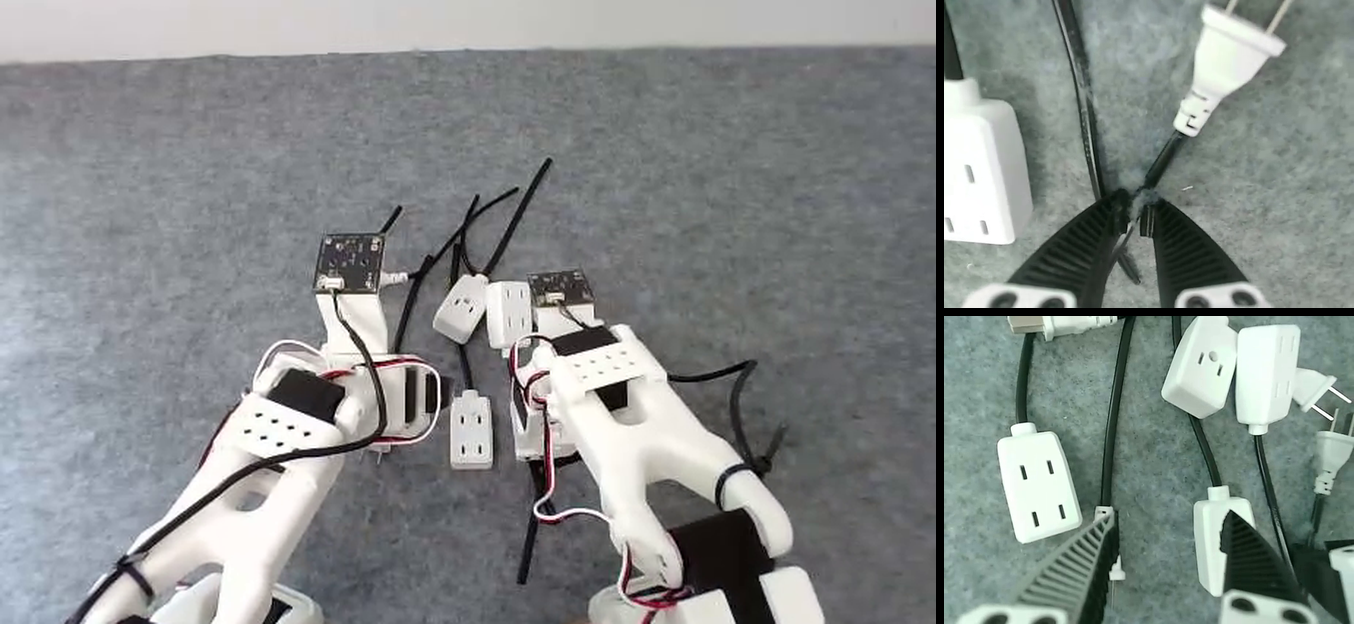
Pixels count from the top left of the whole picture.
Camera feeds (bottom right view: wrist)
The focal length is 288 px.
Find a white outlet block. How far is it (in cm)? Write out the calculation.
Position in the image: (1038, 485)
Opposite edges: (1025, 432), (1051, 535)
Span in pixels = √((1051 - 1025)² + (535 - 432)²) = 106 px
Real span ≈ 5.0 cm
Distance = focal length × real span / span in pixels = 288 × 5.0 / 106 = 13.6 cm
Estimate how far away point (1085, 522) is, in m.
0.161
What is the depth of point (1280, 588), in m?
0.081
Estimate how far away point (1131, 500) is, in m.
0.166
